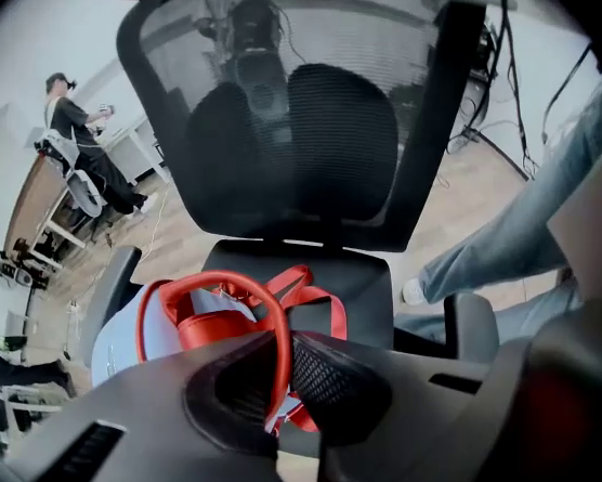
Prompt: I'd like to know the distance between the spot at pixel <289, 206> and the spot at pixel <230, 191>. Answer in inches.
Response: roughly 4.4 in

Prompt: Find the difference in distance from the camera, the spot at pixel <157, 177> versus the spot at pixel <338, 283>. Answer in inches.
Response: roughly 49.9 in

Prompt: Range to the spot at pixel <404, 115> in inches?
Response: roughly 6.4 in

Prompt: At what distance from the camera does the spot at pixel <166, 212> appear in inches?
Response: roughly 48.4 in

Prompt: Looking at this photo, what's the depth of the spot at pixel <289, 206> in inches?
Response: roughly 11.4 in

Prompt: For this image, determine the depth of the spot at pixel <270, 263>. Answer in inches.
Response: roughly 15.9 in

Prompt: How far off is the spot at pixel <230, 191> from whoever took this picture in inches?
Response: roughly 10.8 in

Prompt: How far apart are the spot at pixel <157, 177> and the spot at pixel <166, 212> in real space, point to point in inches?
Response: roughly 37.7 in

